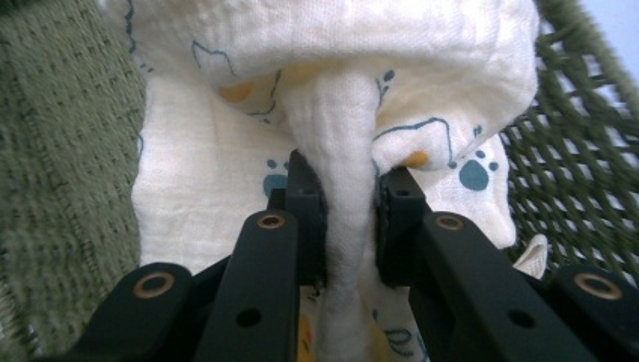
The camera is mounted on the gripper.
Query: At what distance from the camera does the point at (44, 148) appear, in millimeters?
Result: 215
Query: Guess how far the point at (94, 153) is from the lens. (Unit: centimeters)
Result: 21.7
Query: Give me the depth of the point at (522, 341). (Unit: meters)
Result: 0.047
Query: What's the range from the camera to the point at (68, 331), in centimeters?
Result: 16.6
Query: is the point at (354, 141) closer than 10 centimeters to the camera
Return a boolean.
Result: true
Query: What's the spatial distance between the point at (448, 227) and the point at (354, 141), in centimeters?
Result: 3.1
